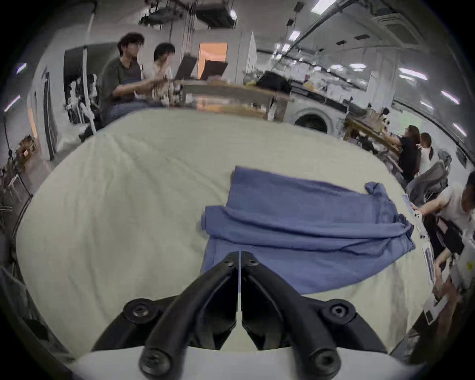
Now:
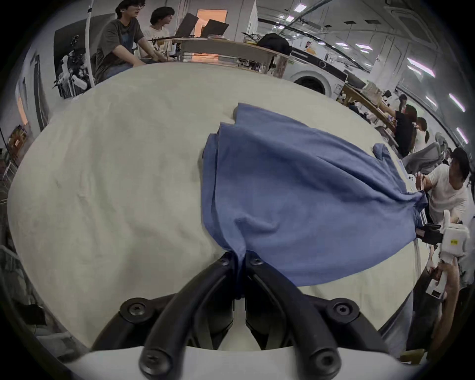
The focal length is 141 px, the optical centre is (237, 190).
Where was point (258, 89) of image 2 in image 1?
[260, 161]
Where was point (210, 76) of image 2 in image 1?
[208, 141]
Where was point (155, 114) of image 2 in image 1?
[150, 229]
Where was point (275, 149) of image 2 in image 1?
hidden
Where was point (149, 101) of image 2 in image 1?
[141, 198]
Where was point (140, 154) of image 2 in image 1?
[147, 290]
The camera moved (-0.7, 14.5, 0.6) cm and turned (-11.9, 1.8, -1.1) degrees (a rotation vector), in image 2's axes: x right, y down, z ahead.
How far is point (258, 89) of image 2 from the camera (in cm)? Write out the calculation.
In image 1: (260, 161)
Lens distortion: too large to triangulate
Estimated depth ≈ 34.5 cm
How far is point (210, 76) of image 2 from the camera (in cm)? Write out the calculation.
In image 1: (208, 141)
Lens distortion: too large to triangulate
Estimated depth ≈ 36.6 cm
